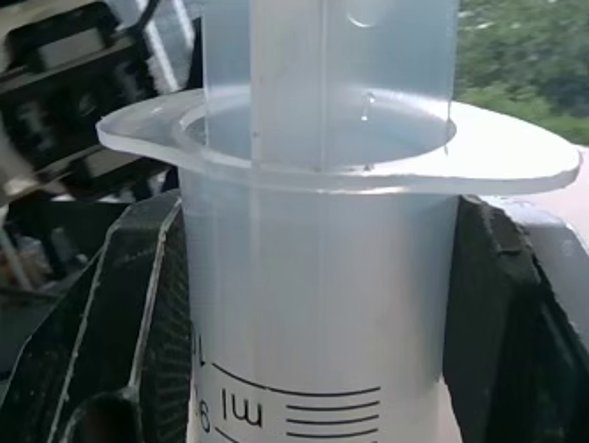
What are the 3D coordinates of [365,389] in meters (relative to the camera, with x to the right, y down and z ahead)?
(0.008, 0.020, 0.087)

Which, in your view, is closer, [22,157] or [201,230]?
[201,230]

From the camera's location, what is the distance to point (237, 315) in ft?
0.279

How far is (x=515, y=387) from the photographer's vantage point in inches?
2.97

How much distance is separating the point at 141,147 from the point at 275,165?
2.3cm

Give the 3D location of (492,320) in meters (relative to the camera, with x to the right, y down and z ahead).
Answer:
(0.021, 0.010, 0.075)

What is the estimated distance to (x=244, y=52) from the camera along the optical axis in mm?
76

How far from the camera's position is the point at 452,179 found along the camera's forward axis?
0.076 m

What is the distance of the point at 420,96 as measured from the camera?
8.0 centimetres

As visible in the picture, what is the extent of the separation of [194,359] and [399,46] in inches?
1.91

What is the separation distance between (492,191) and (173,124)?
0.046 m

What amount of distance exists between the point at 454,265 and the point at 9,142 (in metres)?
0.151

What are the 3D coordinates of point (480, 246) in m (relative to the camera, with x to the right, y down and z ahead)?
(0.021, 0.003, 0.080)

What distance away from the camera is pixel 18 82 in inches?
7.66

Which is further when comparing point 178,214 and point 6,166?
point 6,166

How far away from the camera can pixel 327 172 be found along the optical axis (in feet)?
0.252

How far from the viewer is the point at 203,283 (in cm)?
8.7

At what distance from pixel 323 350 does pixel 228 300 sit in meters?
0.013

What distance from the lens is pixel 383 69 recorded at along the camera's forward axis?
3.03 inches

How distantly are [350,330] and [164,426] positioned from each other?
2.5 centimetres
